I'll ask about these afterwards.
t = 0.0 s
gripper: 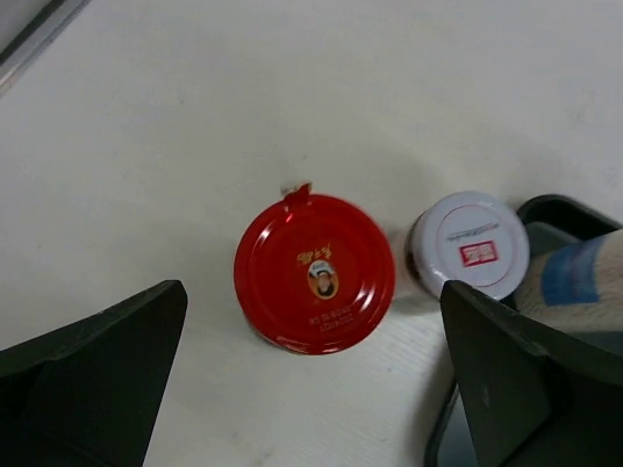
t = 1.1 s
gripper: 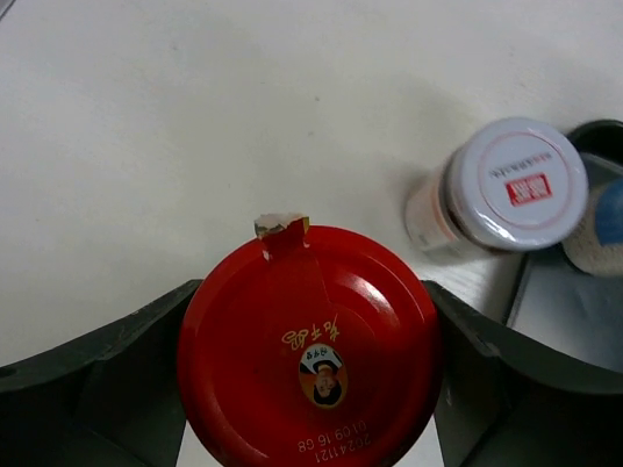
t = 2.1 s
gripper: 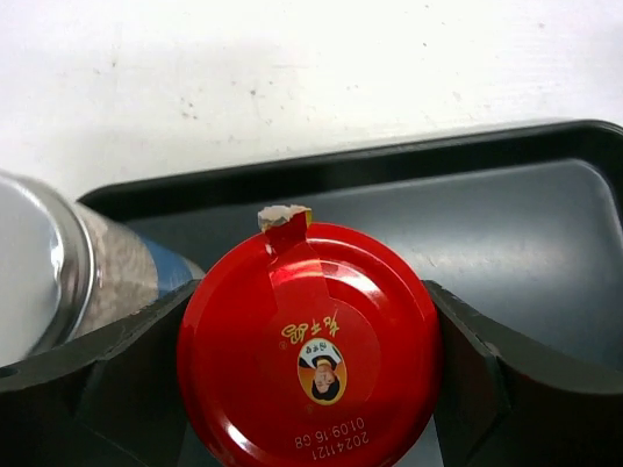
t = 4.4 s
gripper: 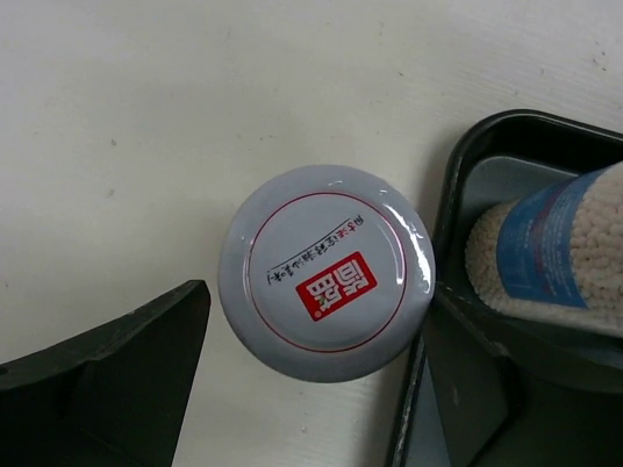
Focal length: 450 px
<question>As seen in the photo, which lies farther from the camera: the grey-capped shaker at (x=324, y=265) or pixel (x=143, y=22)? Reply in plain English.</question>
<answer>Pixel (x=143, y=22), by depth.</answer>
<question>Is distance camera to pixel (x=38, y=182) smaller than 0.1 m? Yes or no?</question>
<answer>No</answer>
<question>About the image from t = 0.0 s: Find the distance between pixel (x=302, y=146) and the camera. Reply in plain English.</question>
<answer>Roughly 0.341 m from the viewpoint.</answer>
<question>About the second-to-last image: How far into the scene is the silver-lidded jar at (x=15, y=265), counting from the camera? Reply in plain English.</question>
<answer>Estimated at 0.115 m.</answer>
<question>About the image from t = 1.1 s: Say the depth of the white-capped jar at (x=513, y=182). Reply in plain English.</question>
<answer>0.200 m, roughly.</answer>
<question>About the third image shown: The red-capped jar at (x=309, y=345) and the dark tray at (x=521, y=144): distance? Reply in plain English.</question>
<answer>It comes to 0.209 m.</answer>
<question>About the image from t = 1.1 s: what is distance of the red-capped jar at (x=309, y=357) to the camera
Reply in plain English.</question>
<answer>0.108 m.</answer>
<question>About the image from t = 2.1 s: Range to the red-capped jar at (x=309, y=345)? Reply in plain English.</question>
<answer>The red-capped jar at (x=309, y=345) sits about 0.107 m away.</answer>
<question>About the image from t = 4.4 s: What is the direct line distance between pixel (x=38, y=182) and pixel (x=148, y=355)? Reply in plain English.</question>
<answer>Just about 0.155 m.</answer>
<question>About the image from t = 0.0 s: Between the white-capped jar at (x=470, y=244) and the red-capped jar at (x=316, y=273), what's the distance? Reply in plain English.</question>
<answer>Looks like 0.098 m.</answer>
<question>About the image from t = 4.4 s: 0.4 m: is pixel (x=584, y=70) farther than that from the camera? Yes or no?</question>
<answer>No</answer>
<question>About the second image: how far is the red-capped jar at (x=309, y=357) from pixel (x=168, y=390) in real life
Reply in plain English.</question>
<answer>Somewhere around 0.037 m.</answer>
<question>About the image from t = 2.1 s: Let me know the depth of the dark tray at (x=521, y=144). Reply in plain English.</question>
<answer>The camera is 0.258 m from the dark tray at (x=521, y=144).</answer>
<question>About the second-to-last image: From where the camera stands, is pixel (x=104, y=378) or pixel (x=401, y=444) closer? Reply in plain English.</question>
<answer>Pixel (x=104, y=378), it seems.</answer>
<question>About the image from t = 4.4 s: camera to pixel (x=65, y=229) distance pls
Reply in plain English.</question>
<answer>Estimated at 0.216 m.</answer>
